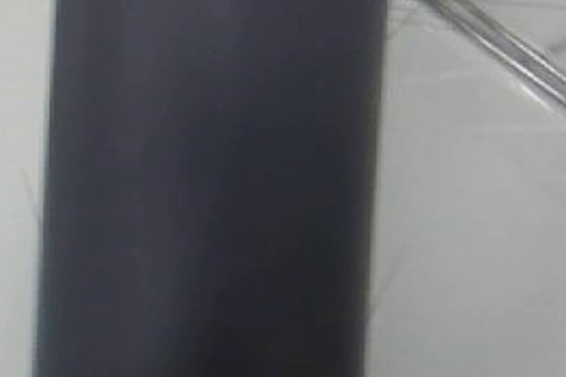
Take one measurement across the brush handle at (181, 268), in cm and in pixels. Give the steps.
True size ~ 2.9 cm
Opposite edges: (43, 260), (367, 281)
Apparent size = sqrt((367 - 43)**2 + (281 - 260)**2) = 325 px
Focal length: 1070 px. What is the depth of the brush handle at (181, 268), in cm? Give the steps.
Depth = focal length * true size / apparent size = 1070 * 2.9 / 325 = 9.5 cm
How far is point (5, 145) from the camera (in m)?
0.312
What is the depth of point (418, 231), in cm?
34.1
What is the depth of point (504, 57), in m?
0.349
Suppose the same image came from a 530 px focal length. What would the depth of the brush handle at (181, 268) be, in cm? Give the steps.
Depth = focal length * true size / apparent size = 530 * 2.9 / 325 = 4.7 cm
